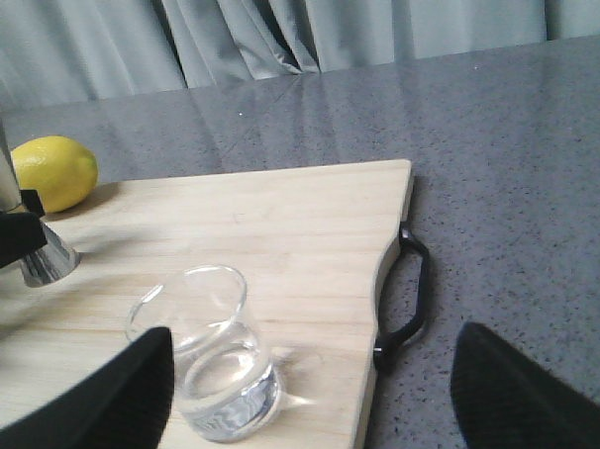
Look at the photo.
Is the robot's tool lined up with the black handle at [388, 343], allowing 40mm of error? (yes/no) No.
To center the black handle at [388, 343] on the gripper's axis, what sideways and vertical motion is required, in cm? Right by 3.4cm; down by 6.4cm.
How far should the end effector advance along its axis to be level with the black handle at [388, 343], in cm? 10.0cm.
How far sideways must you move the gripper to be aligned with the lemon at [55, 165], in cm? Left by 21.5cm.
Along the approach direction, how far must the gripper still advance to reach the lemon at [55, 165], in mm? 302mm.
